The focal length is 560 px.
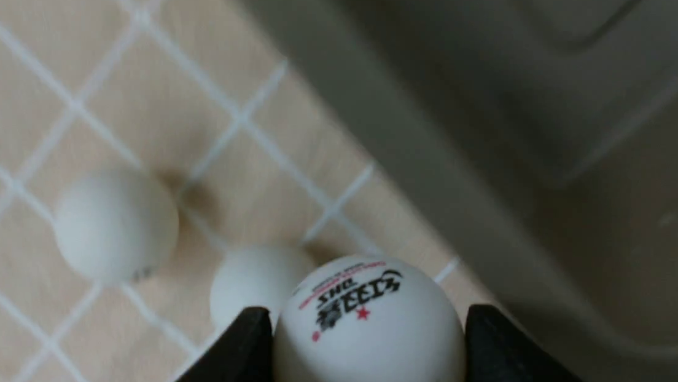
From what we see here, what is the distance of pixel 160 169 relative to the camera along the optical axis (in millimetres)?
204

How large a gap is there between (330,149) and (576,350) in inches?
4.36

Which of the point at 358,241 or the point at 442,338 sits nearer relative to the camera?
the point at 442,338

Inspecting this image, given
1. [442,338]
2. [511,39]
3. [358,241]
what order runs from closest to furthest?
[442,338] < [511,39] < [358,241]

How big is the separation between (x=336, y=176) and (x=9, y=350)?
149 millimetres

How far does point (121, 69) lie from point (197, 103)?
2.8 cm

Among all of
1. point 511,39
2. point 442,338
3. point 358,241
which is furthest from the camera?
point 358,241

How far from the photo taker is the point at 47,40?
0.642 feet

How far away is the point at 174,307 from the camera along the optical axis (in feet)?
0.704

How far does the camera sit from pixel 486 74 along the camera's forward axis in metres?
0.187

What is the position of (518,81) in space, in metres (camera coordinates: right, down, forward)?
(0.060, -0.037, 0.187)

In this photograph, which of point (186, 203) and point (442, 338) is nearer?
point (442, 338)

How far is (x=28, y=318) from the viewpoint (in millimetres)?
220

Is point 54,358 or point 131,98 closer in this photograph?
point 131,98

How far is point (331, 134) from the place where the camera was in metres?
0.196

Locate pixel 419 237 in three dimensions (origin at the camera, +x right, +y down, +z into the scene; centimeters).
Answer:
(2.9, 1.7, 20.3)

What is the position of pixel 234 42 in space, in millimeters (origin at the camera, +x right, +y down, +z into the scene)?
(-35, -50, 191)

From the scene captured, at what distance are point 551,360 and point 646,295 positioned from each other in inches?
2.36

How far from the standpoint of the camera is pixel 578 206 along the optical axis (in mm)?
188

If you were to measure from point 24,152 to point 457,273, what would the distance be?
16.4 cm

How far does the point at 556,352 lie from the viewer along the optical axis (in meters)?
0.111

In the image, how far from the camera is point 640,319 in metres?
0.125

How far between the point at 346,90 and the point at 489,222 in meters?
0.037
